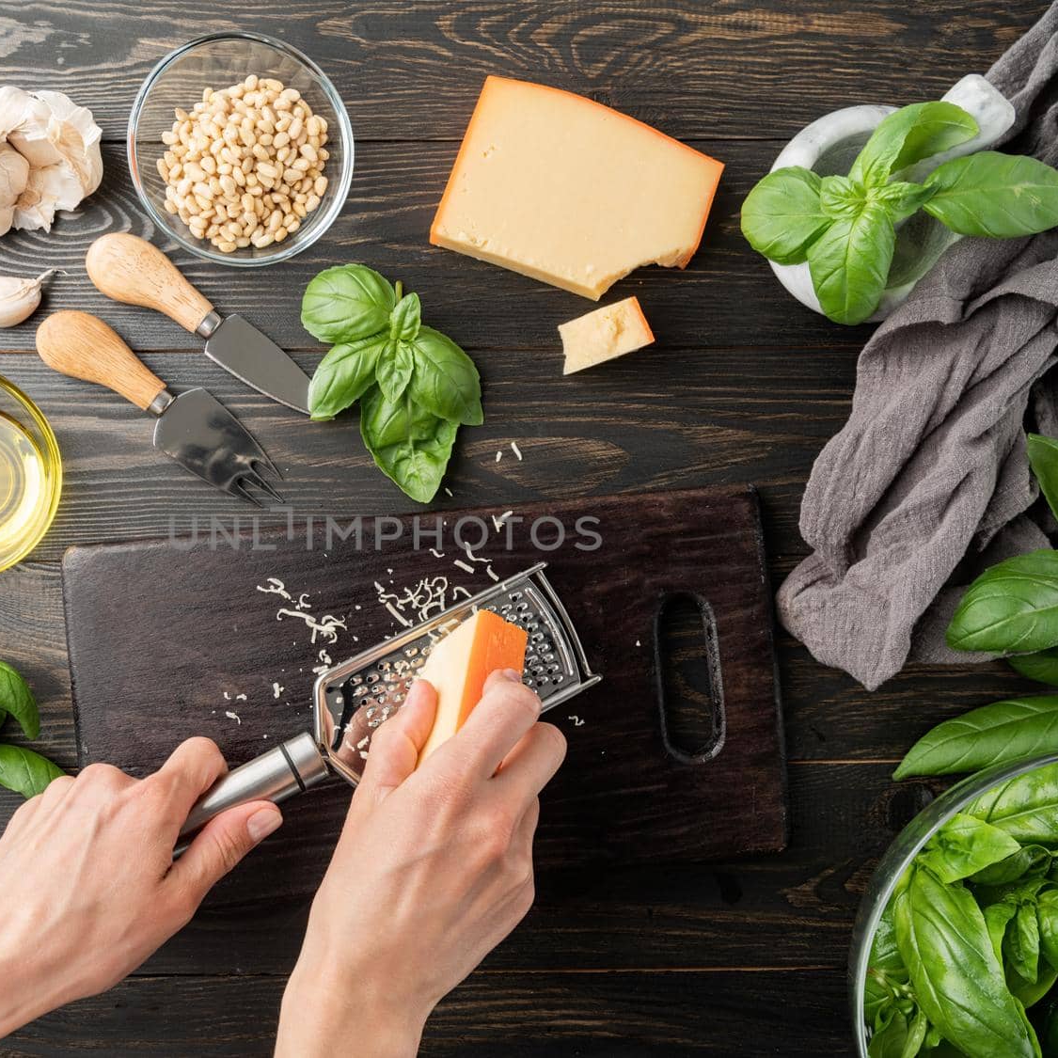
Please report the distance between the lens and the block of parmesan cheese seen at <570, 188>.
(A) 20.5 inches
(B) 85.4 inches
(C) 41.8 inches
(A) 20.5 inches

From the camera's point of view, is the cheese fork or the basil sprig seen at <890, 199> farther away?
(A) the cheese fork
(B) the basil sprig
(A) the cheese fork

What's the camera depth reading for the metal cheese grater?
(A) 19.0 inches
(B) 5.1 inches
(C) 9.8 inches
(A) 19.0 inches

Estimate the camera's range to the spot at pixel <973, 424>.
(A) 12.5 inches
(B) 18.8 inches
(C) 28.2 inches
(B) 18.8 inches

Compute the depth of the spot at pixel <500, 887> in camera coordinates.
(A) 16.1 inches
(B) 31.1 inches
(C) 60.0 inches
(A) 16.1 inches

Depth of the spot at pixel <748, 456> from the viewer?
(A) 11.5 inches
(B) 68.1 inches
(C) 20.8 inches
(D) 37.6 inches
(C) 20.8 inches

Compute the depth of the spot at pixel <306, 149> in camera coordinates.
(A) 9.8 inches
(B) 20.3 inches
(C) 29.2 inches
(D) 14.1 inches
(B) 20.3 inches

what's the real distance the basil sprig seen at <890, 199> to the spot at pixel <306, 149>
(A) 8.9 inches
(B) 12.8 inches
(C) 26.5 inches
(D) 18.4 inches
(A) 8.9 inches

